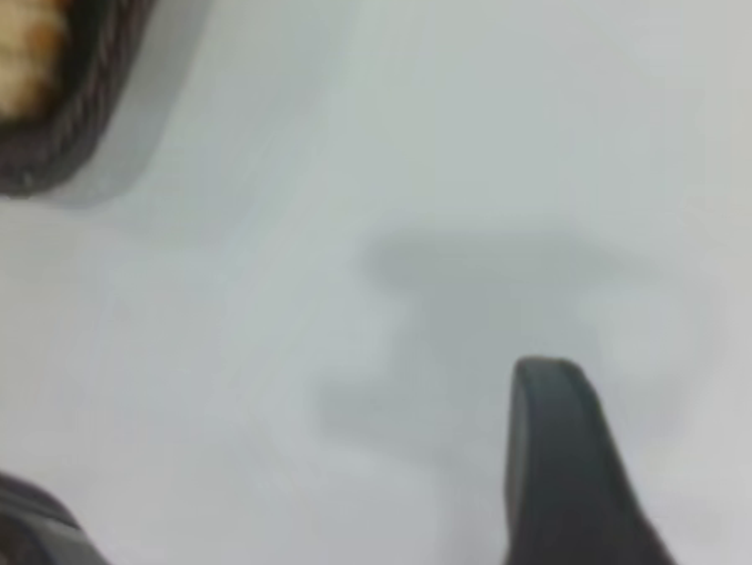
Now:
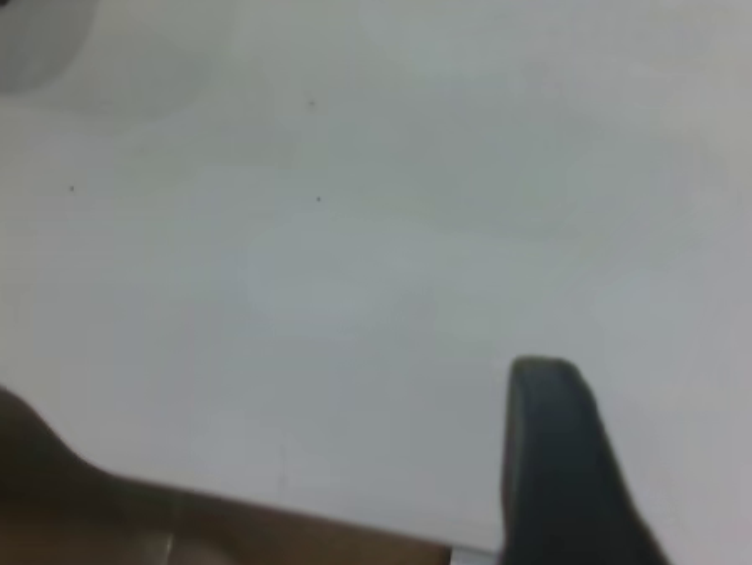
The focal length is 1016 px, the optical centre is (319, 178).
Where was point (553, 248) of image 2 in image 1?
hidden
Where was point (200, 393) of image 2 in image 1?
[221, 537]
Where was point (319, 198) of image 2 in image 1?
[354, 368]
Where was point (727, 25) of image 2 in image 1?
out of view
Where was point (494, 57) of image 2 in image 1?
[551, 244]
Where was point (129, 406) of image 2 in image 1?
[159, 539]
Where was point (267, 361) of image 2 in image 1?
[284, 518]
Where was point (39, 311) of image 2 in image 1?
[88, 439]
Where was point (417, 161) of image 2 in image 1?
[454, 344]
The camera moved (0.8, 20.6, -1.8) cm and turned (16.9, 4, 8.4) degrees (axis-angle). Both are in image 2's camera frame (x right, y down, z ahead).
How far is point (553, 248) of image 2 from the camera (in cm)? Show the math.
In image 1: hidden, so can't triangulate
Depth by eye ≈ 42.9 cm
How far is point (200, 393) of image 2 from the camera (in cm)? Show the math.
In image 1: (221, 537)
Lens distortion: small
With the camera's turn undone = (221, 537) rotated by (-16.9, -4, -8.4) degrees = (213, 949)
Shift in y = 949 − 393 = 556 px
Pixels from centre = 949 − 178 = 771 px
Depth = (focal length × move down − pixels from centre × move ahead) ÷ shift = (1016 × 20.6 − 771 × (-1.8)) ÷ 556 = (20929.6 − (-1387.8)) ÷ 556 = 22317.4 ÷ 556 = 40.1 cm
